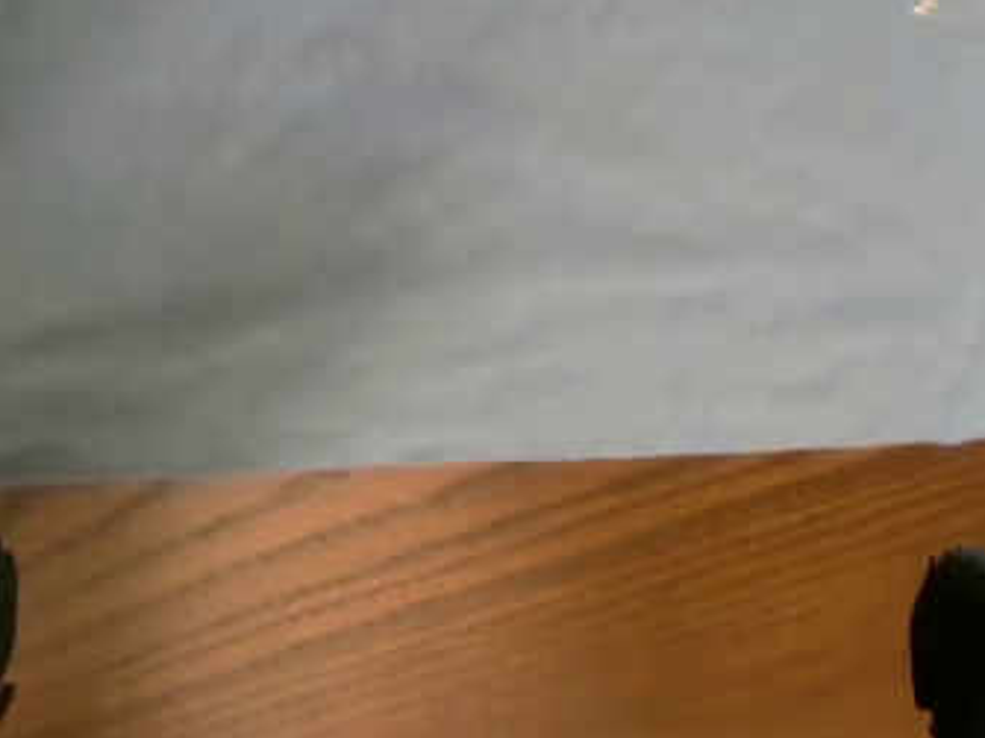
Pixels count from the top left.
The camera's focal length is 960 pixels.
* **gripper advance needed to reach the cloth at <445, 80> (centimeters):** 15
